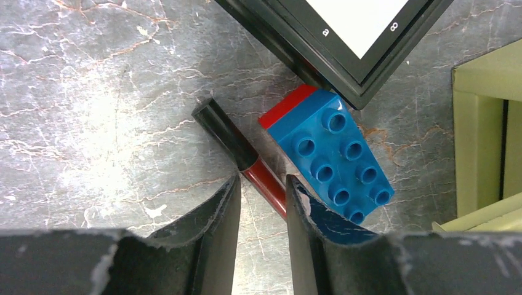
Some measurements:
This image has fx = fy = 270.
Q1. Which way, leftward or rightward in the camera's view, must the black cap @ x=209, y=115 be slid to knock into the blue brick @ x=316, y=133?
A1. rightward

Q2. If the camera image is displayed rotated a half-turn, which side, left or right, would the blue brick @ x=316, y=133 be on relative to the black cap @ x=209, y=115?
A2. left

